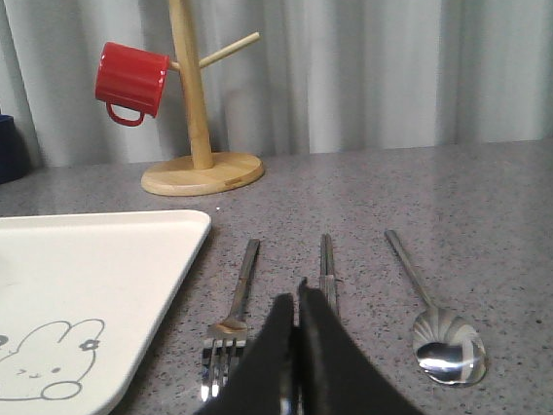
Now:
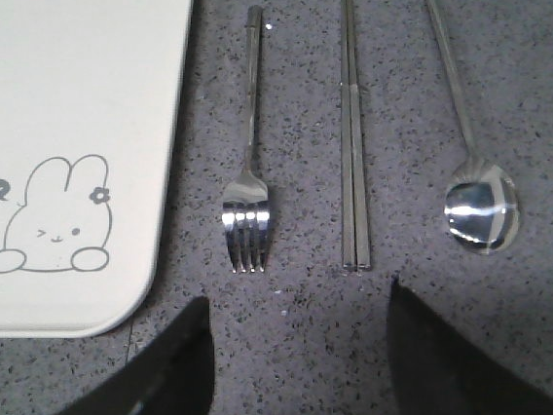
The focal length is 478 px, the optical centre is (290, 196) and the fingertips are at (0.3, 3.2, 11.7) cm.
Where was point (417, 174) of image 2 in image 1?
[387, 331]
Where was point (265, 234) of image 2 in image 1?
[240, 359]
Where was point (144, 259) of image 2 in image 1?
[112, 386]
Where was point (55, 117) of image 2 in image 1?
[70, 297]
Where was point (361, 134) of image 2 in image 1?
[336, 306]
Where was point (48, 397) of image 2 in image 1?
out of view
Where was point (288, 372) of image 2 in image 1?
out of view
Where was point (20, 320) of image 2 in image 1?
out of view
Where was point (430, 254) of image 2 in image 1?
[404, 387]
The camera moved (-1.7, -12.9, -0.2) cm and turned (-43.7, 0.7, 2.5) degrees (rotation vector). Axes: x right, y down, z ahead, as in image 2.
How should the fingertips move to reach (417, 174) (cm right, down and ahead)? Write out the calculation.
In image 1: (387, 331)
Lens distortion: small
Corrected for the turn = (387, 331) rotated by (43.7, -0.7, -2.5) degrees = (387, -62)
Disparity in y = -62 - 174 = -236 px
Pixels from centre = -62 - 196 = -258 px
Depth = (focal length * move down - pixels from centre * move ahead) / disparity = (478 * (-12.9) - (-258) * (-0.2)) / (-236) = (-6166.2 - 51.6) / (-236) = -6217.8 / (-236) = 26.3 cm
Right of the camera = (x - centre x) * depth / focal length = (417 - 290) * 26.3 / 478 = 7.0 cm
Down from the camera = (y - centre y) * depth / focal length = (174 - 196) * 26.3 / 478 = -1.2 cm
From the fingertips = (right, down, depth) - fingertips = (7.0, -1.2, 26.3) - (0.3, 3.2, 11.7) = (6.7, -4.4, 14.6) cm
Is that point where the fingertips would close? no
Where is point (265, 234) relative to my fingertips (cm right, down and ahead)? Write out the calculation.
In image 1: (240, 359)
Lens distortion: small
Corrected for the turn = (240, 359) rotated by (43.7, -0.7, -2.5) degrees = (230, -23)
Disparity in y = -23 - 234 = -257 px
Pixels from centre = -23 - 196 = -219 px
Depth = (focal length * move down - pixels from centre * move ahead) / disparity = (478 * (-12.9) - (-219) * (-0.2)) / (-257) = (-6166.2 - 43.8) / (-257) = -6210 / (-257) = 24.2 cm
Right of the camera = (x - centre x) * depth / focal length = (265 - 290) * 24.2 / 478 = -1.3 cm
Down from the camera = (y - centre y) * depth / focal length = (234 - 196) * 24.2 / 478 = 1.9 cm
From the fingertips = (right, down, depth) - fingertips = (-1.3, 1.9, 24.2) - (0.3, 3.2, 11.7) = (-1.6, -1.3, 12.5) cm
Is that point where the fingertips would close? no
